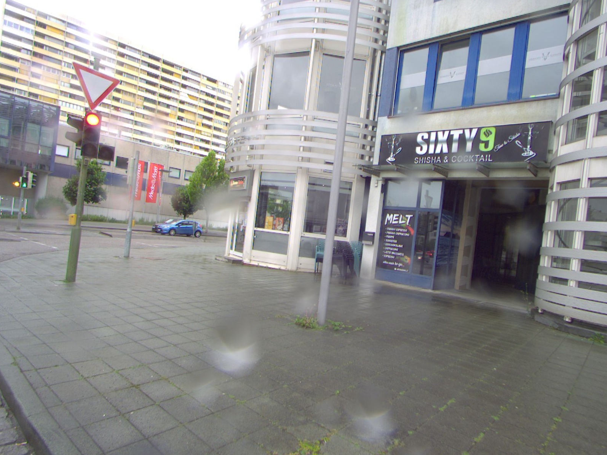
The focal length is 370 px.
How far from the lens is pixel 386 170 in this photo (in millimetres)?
11445

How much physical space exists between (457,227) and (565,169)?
4510 mm

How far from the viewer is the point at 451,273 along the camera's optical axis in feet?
37.3

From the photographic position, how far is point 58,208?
42.9 m

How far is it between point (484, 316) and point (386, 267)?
13.9 ft

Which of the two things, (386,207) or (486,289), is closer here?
(386,207)

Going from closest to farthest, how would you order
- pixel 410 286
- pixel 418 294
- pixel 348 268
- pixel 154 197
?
pixel 418 294
pixel 410 286
pixel 348 268
pixel 154 197

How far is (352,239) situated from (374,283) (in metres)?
1.94

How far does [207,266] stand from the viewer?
38.2ft

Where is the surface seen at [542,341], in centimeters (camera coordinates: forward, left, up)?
(578, -381, -174)

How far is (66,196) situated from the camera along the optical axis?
45026 millimetres

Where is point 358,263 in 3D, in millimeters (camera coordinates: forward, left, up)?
(11721, -1745, -1089)

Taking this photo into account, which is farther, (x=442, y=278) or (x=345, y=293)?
(x=442, y=278)

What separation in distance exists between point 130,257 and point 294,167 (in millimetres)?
6009

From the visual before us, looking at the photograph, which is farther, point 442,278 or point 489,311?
point 442,278

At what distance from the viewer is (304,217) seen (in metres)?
12.5

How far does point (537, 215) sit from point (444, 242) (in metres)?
8.65

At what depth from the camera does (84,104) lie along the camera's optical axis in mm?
7229

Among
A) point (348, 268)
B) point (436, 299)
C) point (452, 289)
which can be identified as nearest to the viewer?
point (436, 299)

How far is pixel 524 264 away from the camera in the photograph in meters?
14.5

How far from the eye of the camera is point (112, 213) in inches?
2088

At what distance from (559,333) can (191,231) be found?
31261 mm

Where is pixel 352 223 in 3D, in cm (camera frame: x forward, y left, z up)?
(1247, -164, 14)
